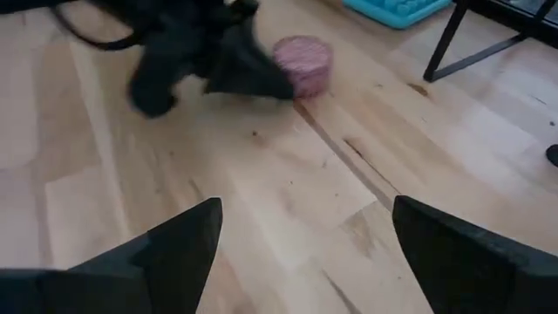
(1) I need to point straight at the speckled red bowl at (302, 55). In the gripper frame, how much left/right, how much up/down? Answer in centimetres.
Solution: 1.0cm to the right / 5.3cm up
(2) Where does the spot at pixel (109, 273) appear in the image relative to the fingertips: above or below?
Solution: below
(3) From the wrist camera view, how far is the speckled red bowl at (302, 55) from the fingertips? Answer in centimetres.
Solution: approx 20.8cm
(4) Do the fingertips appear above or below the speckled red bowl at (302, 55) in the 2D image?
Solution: below
